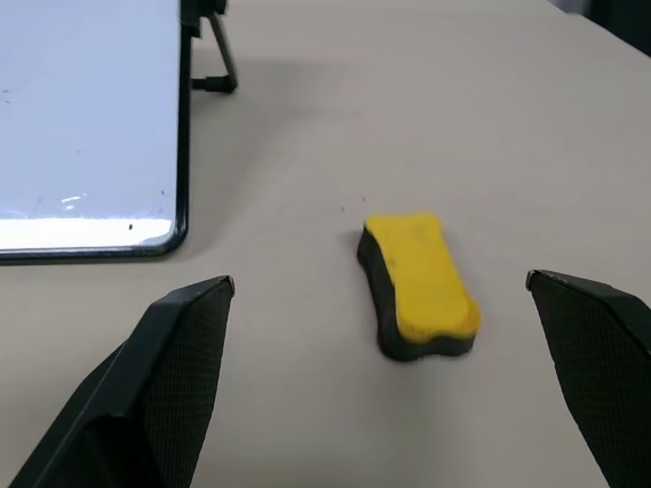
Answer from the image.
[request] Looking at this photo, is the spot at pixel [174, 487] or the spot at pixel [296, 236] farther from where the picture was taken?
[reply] The spot at pixel [296, 236].
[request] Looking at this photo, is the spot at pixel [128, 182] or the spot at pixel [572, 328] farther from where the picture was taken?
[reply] The spot at pixel [128, 182].
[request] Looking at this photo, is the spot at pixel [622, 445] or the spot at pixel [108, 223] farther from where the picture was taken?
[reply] The spot at pixel [108, 223].
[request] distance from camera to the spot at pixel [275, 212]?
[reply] 23.4 cm.
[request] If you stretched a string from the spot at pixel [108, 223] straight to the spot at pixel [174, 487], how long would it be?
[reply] 15.7 cm.
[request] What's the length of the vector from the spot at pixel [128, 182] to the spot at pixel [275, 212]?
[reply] 7.0 cm.
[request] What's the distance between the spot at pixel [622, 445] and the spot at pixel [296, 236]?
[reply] 16.9 cm.
